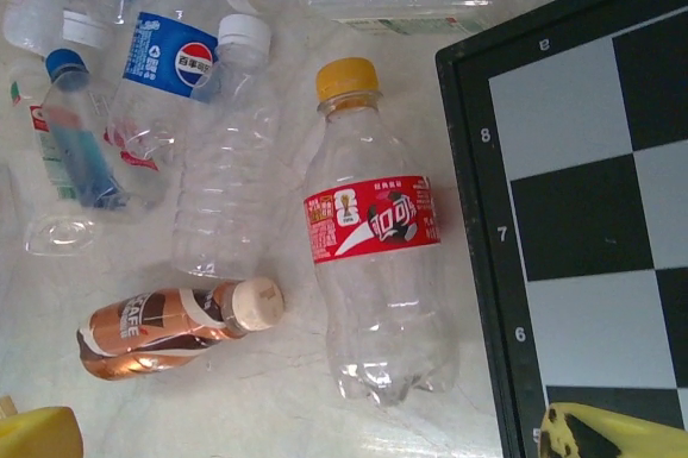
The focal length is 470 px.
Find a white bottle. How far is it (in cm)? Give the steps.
Position in the image: (224, 219)
Endpoints: (217, 276), (247, 16)
Span in the image = √((247 − 217)² + (276 − 16)²) = 262 px
Actual span ≈ 15.4 cm
Distance = focal length × actual span / span in the image = 470 × 15.4 / 262 = 27.6 cm
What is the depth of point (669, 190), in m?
0.149
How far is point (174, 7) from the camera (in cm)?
28.8
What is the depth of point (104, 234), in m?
0.434
